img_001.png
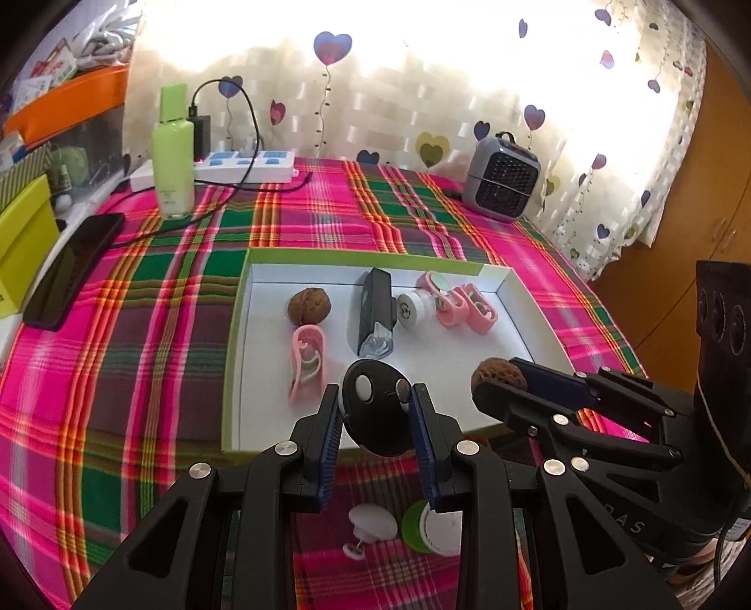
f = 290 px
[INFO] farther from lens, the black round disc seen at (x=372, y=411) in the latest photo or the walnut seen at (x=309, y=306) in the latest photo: walnut
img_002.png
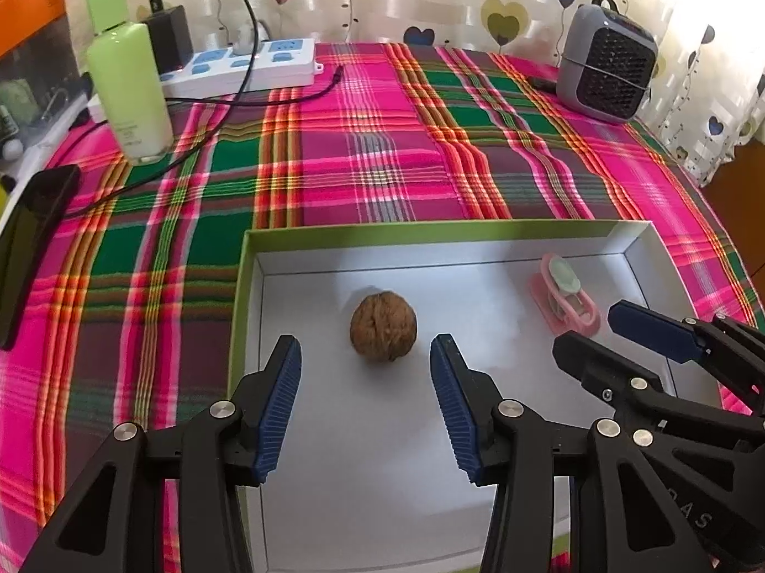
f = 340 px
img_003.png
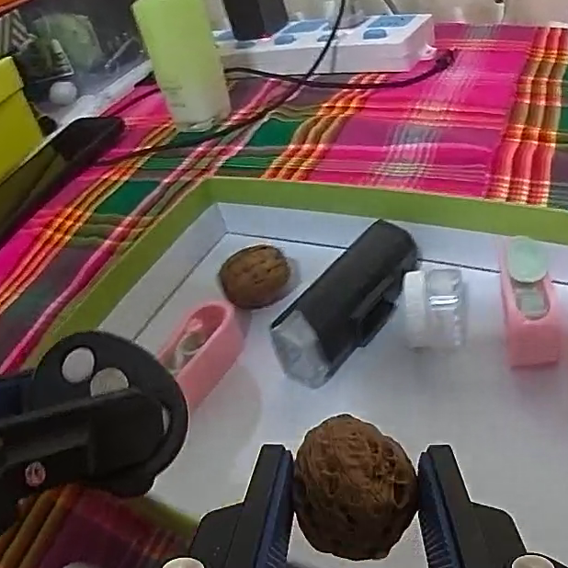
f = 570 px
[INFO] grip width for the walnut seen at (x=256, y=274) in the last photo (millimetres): 30
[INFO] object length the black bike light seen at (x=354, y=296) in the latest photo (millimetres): 70
